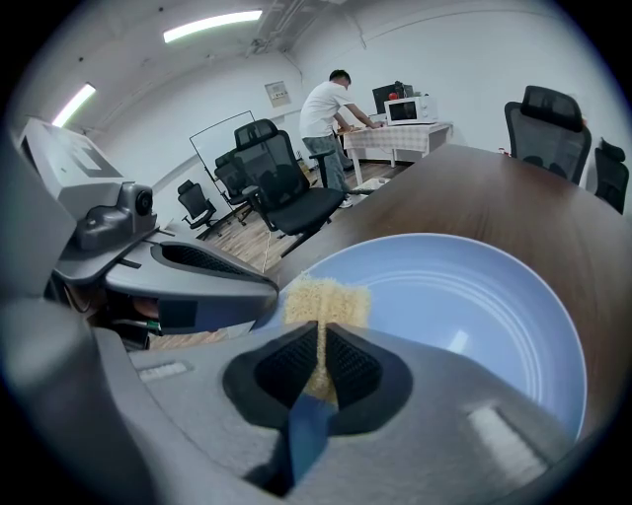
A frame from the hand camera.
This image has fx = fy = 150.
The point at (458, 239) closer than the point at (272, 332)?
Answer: Nope.
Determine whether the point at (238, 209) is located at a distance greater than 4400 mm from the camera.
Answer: Nope.
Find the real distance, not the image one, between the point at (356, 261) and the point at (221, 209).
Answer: ~3486 mm.
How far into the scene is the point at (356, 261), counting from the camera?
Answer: ~134 mm.
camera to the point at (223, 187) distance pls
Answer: ~2413 mm.
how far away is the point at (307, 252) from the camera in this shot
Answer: ~205 mm.
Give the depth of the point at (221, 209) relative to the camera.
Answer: ~2799 mm.
